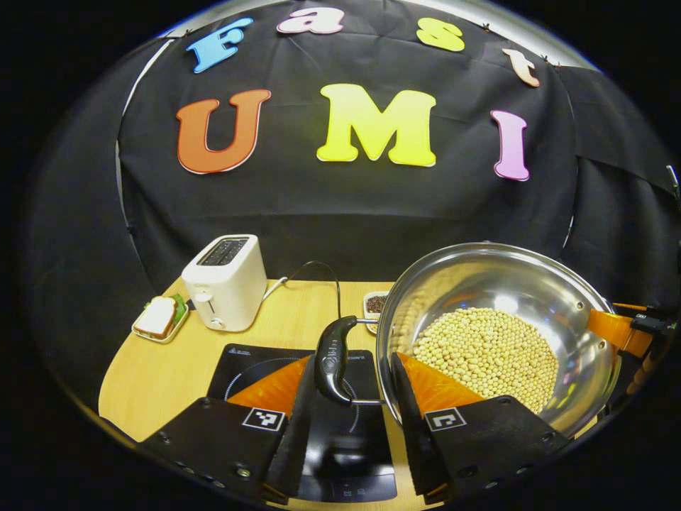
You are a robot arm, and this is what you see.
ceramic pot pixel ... not in frame
the pot at 497,333 observed depth (m) ... 0.179
nearer item, point 409,193 vs the induction cooktop ... induction cooktop
